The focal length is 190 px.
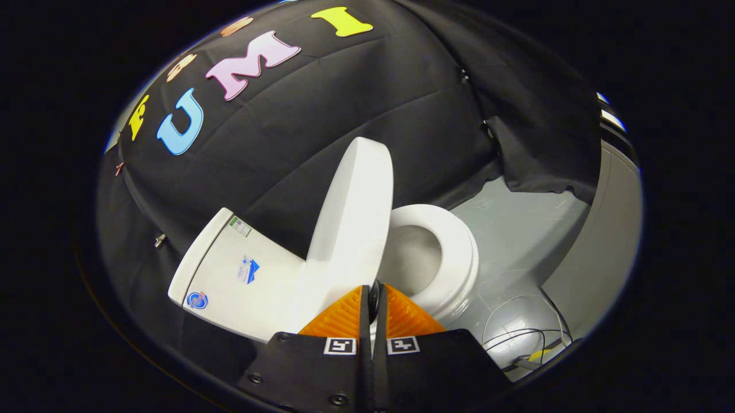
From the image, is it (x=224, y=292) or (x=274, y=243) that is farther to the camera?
(x=274, y=243)

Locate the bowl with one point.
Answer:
[410,258]

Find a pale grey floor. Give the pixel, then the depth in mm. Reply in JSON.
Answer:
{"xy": [517, 229], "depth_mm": 640}

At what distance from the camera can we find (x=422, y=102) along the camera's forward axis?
608mm

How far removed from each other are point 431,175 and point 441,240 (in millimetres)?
550

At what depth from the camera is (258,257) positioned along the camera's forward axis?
0.416 m

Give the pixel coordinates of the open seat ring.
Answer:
(453, 253)

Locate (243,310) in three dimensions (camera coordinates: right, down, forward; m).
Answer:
(-0.285, 0.245, 0.287)

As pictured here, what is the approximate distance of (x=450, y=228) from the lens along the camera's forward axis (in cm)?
34.1

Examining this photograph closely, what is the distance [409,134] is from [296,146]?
0.443m

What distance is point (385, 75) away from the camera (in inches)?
20.35

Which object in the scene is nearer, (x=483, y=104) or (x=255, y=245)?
(x=255, y=245)

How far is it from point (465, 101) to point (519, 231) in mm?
705

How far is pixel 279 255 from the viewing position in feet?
1.552

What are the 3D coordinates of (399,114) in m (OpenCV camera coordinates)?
(0.104, -0.442, 0.625)

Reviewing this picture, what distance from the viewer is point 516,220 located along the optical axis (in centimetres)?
67.2

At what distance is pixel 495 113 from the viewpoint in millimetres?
608

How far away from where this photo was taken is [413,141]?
2.294ft

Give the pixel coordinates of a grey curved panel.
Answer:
[608,241]

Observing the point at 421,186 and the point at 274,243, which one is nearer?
the point at 274,243

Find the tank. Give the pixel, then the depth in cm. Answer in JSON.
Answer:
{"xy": [241, 275], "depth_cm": 34.5}

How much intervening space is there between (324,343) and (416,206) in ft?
1.328
